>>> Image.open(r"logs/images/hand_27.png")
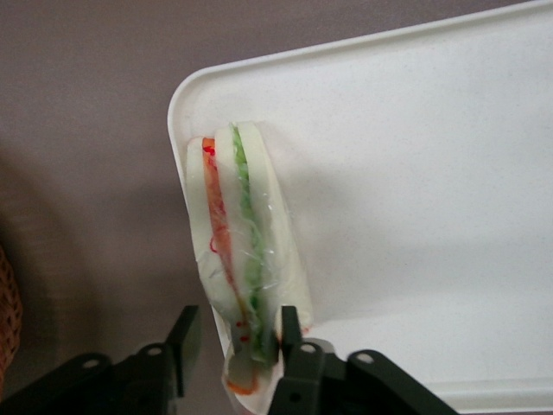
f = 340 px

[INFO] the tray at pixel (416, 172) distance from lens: 8.5 inches
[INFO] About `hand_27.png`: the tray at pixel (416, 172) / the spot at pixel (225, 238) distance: 5.1 inches
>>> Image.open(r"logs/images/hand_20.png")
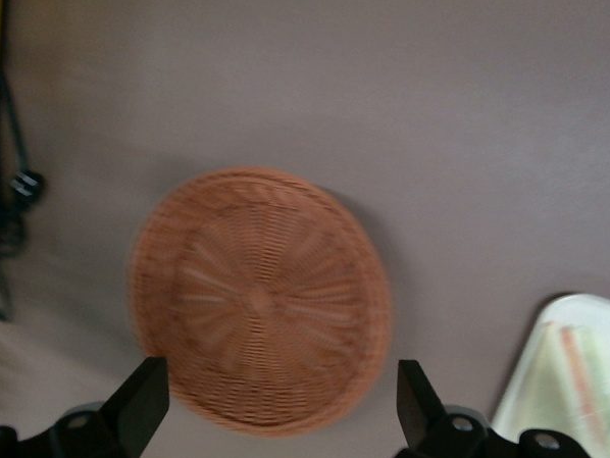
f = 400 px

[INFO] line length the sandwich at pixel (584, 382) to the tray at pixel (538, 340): 2.4 inches
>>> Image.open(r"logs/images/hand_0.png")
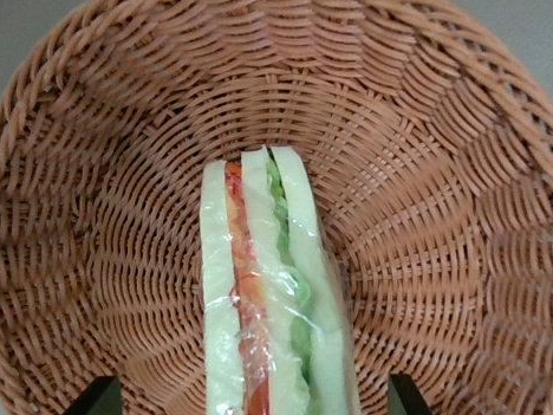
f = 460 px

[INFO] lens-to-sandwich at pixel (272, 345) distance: 6.0 inches
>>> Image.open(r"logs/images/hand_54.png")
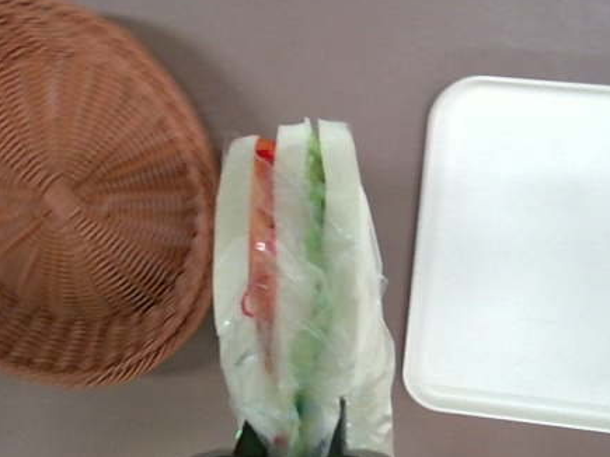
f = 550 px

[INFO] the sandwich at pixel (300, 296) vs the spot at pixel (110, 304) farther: the spot at pixel (110, 304)
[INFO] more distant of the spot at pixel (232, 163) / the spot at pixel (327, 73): the spot at pixel (327, 73)
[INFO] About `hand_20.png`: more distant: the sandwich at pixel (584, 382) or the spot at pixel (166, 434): the spot at pixel (166, 434)
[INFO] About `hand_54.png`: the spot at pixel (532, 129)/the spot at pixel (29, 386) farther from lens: the spot at pixel (29, 386)
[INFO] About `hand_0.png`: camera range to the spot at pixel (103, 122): 9.4 inches
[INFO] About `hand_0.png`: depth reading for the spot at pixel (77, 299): 10.6 inches
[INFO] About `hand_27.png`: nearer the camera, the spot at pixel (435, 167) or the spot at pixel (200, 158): the spot at pixel (200, 158)
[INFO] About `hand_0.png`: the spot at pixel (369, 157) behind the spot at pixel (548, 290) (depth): 1.6 inches
